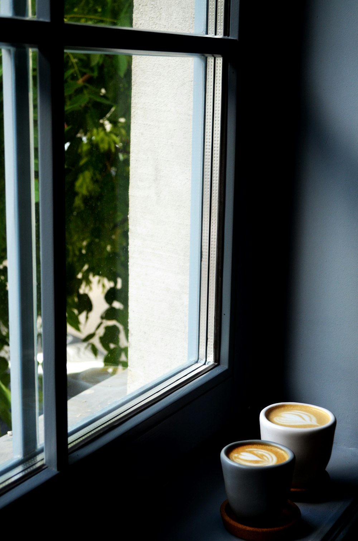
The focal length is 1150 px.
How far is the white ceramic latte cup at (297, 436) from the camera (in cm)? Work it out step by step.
Endpoints: (296, 402), (296, 489)
Actual size ≈ 10.6 cm
Apparent size = 489 − 402 = 87 px
Distance = focal length × actual size / apparent size = 1150 × 10.6 / 87 = 140.1 cm
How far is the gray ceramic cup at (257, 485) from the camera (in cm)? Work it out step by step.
Endpoints: (257, 440), (257, 520)
Actual size ≈ 9.2 cm
Apparent size = 520 − 440 = 80 px
Distance = focal length × actual size / apparent size = 1150 × 9.2 / 80 = 132.2 cm
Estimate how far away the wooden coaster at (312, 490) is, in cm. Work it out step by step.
Endpoints: (290, 499), (330, 478)
Actual size ≈ 5.5 cm
Apparent size = √((330 − 290)² + (499 − 478)²) = 45 px
Distance = focal length × actual size / apparent size = 1150 × 5.5 / 45 = 140.6 cm
